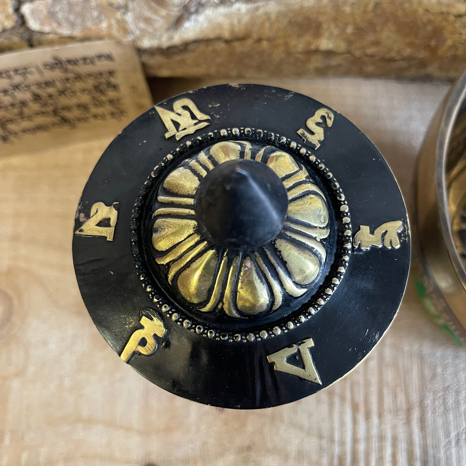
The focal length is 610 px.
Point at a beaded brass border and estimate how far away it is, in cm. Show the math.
Pixel: (323, 288)
Edges: (230, 129), (258, 340)
Span in pixels = sqrt((258 - 230)**2 + (340 - 129)**2) = 213 px
Actual span ~ 5.0 cm
Depth = focal length * actual span / span in pixels = 610 * 5.0 / 213 = 14.3 cm
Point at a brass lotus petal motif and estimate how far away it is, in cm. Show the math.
Pixel: (240, 268)
Edges: (152, 237), (324, 238)
Span in pixels = sqrt((324 - 152)**2 + (238 - 237)**2) = 172 px
Actual span ~ 3.8 cm
Depth = focal length * actual span / span in pixels = 610 * 3.8 / 172 = 13.5 cm
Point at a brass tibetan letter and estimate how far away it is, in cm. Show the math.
Pixel: (182, 119)
Edges: (161, 119), (209, 118)
Span in pixels = sqrt((209 - 161)**2 + (119 - 118)**2) = 48 px
Actual span ~ 1.2 cm
Depth = focal length * actual span / span in pixels = 610 * 1.2 / 48 = 15.2 cm
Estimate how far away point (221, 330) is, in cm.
14.1
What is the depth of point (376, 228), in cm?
14.6
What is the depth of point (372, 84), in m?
0.21
